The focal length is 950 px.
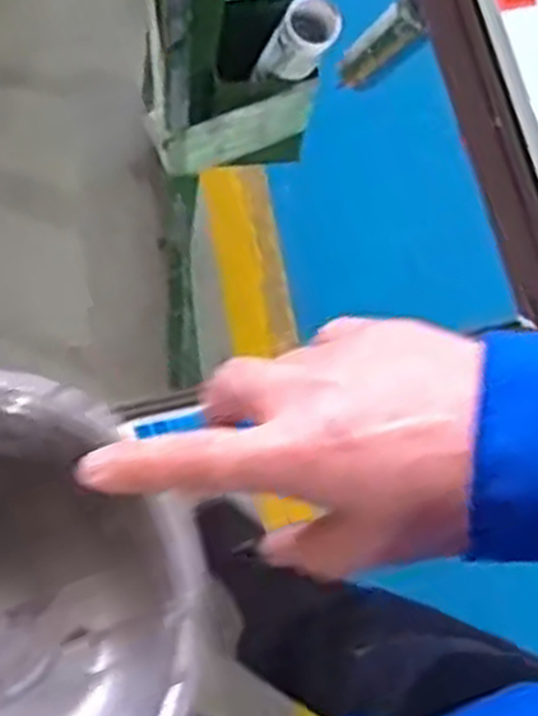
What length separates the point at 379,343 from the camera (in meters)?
0.379

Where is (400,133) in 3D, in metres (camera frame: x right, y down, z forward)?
(0.184, -0.322, 1.379)

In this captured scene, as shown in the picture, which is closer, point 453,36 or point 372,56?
point 453,36

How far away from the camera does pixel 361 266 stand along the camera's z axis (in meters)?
1.472

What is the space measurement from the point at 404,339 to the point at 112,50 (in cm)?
111.1

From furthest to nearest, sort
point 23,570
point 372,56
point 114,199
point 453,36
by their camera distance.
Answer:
point 114,199
point 372,56
point 453,36
point 23,570

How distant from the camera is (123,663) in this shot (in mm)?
436

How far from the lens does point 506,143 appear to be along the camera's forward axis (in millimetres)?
666

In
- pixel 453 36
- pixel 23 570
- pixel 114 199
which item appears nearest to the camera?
pixel 23 570

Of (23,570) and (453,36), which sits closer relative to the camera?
(23,570)

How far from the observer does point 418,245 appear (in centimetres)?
142.7

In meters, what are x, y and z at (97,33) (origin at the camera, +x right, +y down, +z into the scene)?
(-0.250, -0.473, 1.345)

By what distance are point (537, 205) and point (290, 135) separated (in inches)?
16.39

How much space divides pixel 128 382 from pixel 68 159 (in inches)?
14.53

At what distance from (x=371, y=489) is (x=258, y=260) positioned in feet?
3.792

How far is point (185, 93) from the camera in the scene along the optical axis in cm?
85.7

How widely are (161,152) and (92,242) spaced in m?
0.611

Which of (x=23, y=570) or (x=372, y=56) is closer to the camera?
(x=23, y=570)

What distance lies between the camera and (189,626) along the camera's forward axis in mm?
390

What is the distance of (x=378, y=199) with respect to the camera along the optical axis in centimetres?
143.0

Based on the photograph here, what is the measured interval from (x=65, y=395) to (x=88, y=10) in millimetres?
1061

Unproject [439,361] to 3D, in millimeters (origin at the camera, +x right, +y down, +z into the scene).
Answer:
(62, 1, 365)

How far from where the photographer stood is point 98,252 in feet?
4.898
